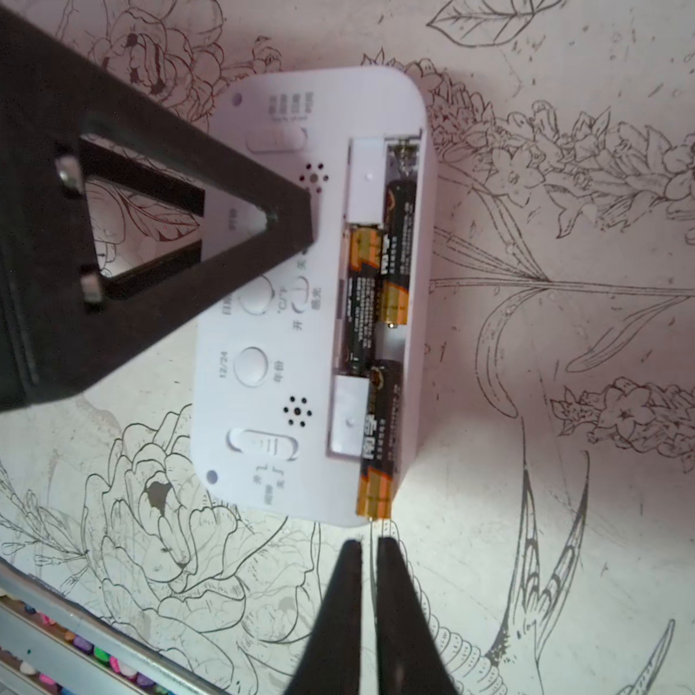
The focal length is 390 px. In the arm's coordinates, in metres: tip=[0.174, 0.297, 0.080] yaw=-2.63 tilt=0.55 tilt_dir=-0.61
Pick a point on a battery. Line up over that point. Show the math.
Battery: at (386, 372)
Spot straight below the gripper: (389, 522)
Error right in the image ≈ -0.002 m
Error up in the image ≈ 0.043 m
Image right, in the arm's axes = (cos(yaw), sin(yaw)) = (cos(-2.63), sin(-2.63)) = (-0.872, -0.490)
Image up, in the arm's axes = (-sin(yaw), cos(yaw)) = (0.490, -0.872)
Move = error right × image right + error up × image up = -0.002 × (-0.872, -0.490) + 0.043 × (0.490, -0.872) = (0.023, -0.037) m
New position = tip + move = (0.174, 0.297) + (0.023, -0.037) = (0.197, 0.260) m
Distance to move = √(0.023² + (-0.037)²) = 0.044 m
Already lined up (within 0.02 m)? 0.044 ≥ 0.02, so no
